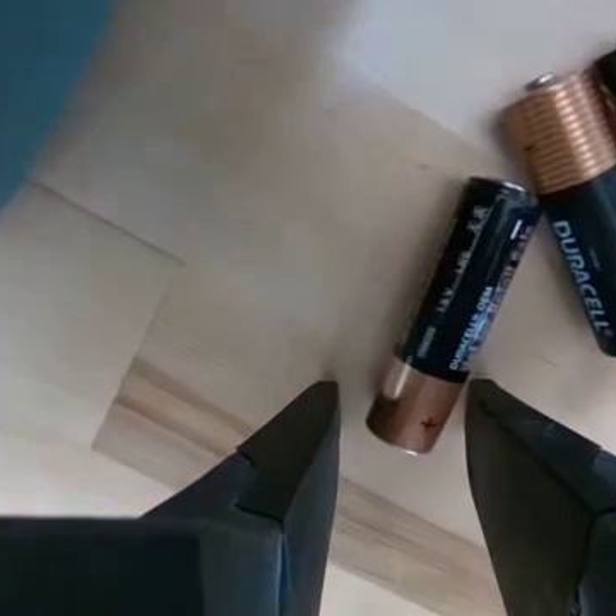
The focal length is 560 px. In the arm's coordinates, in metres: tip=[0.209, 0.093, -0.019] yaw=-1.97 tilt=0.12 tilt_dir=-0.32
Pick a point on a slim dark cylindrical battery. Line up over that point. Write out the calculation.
Slim dark cylindrical battery: pixel (462, 312)
Going straight down, the gripper lands at: (394, 407)
Gap right in the image ≈ 0.010 m
Gap up in the image ≈ 0.023 m
Image right, in the arm's axes = (cos(yaw), sin(yaw)) = (cos(-1.97), sin(-1.97)) = (-0.389, -0.921)
Image up, in the arm's axes = (-sin(yaw), cos(yaw)) = (0.921, -0.389)
Move = gap right × image right + gap up × image up = 0.010 × (-0.389, -0.921) + 0.023 × (0.921, -0.389) = (0.017, -0.018) m
New position = tip + move = (0.209, 0.093) + (0.017, -0.018) = (0.226, 0.075) m
Distance to move = √(0.017² + (-0.018)²) = 0.025 m
Lined up before moving (within 0.02 m)? 0.025 ≥ 0.02, so no
